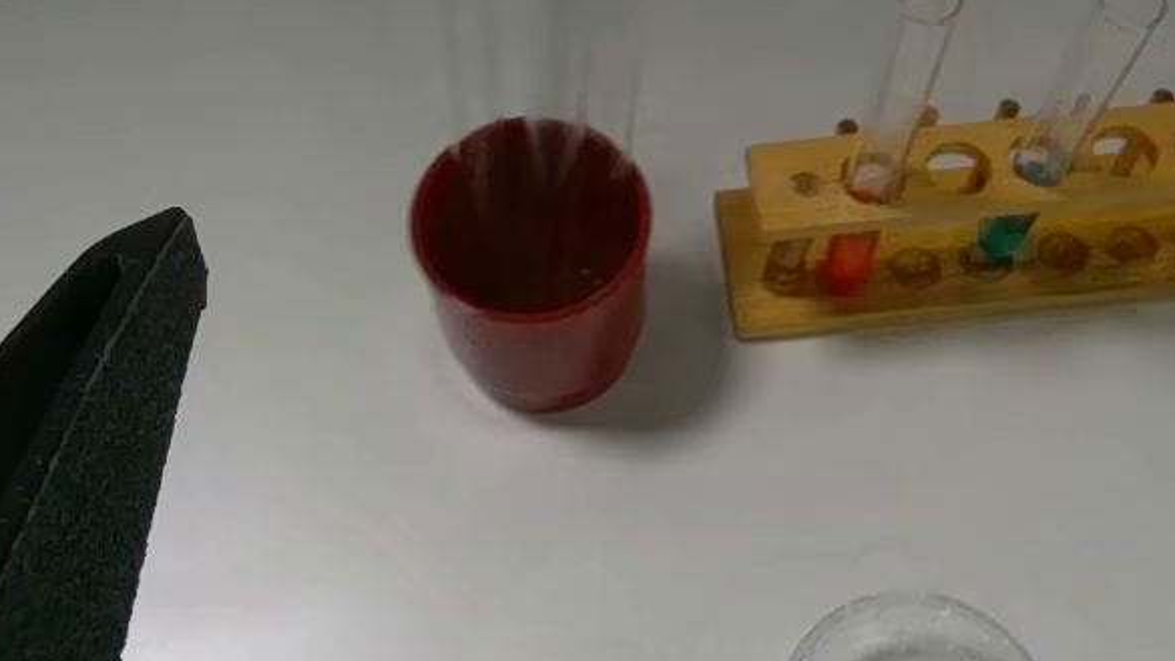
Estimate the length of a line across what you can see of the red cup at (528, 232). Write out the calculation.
Real span: about 10.5 cm
Edges: (516, 408), (536, 121)
Span in the image = sqrt((536 - 516)^2 + (408 - 121)^2) = 288 px
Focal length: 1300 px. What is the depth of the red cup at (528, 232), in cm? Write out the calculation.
Depth = focal length * real span / span in the image = 1300 * 10.5 / 288 = 47.4 cm
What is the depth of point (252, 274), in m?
0.547
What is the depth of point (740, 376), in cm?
51.5
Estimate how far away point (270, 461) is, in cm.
50.4
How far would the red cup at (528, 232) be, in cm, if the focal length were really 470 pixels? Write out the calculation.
Depth = focal length * real span / span in the image = 470 * 10.5 / 288 = 17.1 cm
